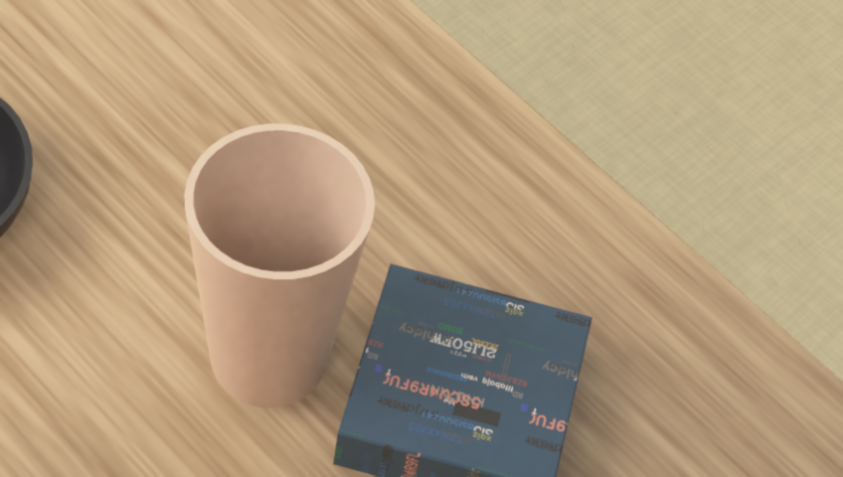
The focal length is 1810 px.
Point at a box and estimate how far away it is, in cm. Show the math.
Location: (461, 383)
Opposite edges: (360, 363), (568, 419)
Apparent size = √((568 - 360)² + (419 - 363)²) = 215 px
Physical size ≈ 8.3 cm
Depth = focal length · physical size / apparent size = 1810 · 8.3 / 215 = 69.9 cm
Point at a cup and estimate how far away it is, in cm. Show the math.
Location: (276, 227)
Opposite edges: (197, 278), (362, 250)
Apparent size = √((362 - 197)² + (278 - 250)²) = 167 px
Physical size ≈ 6.2 cm
Depth = focal length · physical size / apparent size = 1810 · 6.2 / 167 = 67.2 cm
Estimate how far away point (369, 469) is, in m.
0.697
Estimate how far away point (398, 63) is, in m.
0.817
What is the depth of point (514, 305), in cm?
71.9
